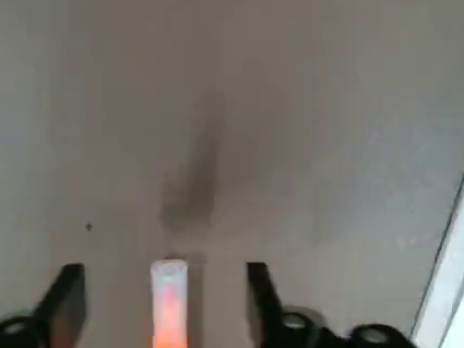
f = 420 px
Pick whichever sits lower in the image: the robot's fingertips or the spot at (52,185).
The robot's fingertips are lower in the image.
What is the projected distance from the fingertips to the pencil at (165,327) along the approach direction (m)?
Roughly 0.025 metres ahead of the tips.
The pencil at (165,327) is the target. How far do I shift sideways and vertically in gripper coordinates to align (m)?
It's 0.003 metres left and 0.036 metres down.
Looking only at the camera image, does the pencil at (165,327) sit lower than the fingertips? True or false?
True.
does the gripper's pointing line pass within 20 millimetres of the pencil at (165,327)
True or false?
false
